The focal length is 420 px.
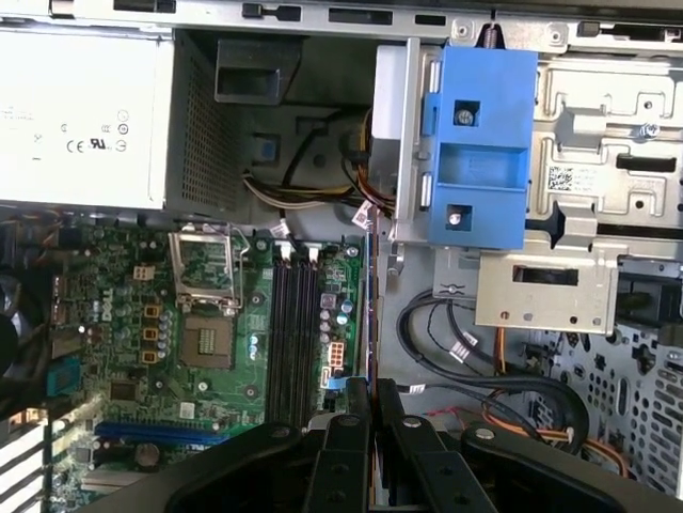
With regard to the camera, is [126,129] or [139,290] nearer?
[126,129]

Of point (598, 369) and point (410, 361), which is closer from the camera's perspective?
point (598, 369)

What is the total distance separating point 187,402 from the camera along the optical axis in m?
0.341

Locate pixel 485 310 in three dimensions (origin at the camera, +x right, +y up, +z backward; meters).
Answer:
(0.063, -0.022, -0.185)

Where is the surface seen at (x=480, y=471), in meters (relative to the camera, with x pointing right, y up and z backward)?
(0.034, -0.051, -0.102)

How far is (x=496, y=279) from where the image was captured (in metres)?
0.184

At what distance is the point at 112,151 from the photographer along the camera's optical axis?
191 mm

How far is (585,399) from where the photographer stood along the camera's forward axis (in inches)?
10.74

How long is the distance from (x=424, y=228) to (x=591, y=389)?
179 millimetres

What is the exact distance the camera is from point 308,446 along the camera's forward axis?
10.8 centimetres

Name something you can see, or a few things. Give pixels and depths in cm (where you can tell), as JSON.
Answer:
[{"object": "blue bracket", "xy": [480, 150], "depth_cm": 17.9}, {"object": "ram", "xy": [368, 310]}]

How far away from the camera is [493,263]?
184 mm

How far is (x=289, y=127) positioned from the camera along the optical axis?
1.116 ft

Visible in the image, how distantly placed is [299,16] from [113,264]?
0.835 ft

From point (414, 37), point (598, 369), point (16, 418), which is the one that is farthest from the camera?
point (16, 418)

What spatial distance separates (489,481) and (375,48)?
179 millimetres

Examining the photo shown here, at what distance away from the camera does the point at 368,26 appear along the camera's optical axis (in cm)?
17.7

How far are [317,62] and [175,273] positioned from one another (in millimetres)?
190
